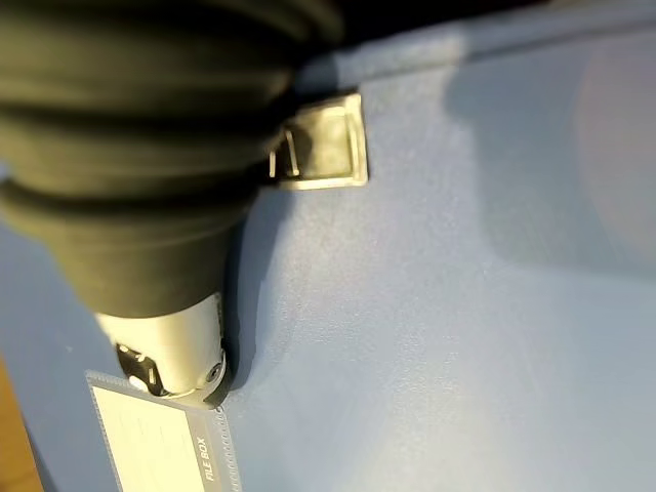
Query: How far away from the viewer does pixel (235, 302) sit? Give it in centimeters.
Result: 11.5
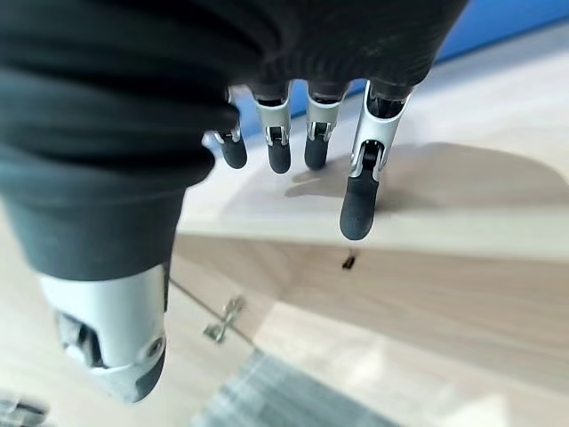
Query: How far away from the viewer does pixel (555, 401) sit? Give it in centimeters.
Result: 32.4
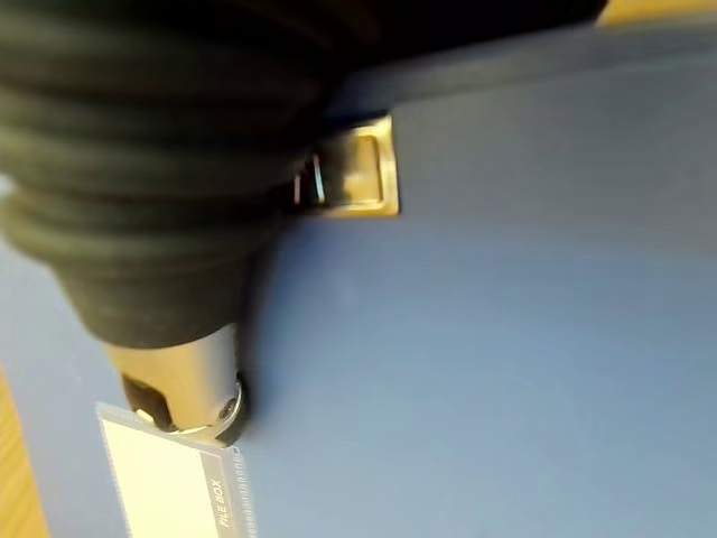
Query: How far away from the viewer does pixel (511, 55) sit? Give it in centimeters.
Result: 6.9
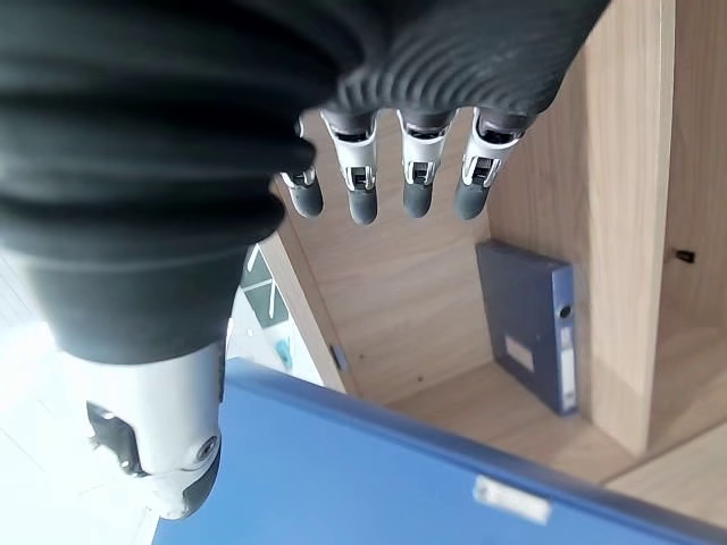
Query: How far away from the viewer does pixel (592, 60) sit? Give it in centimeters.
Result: 37.3
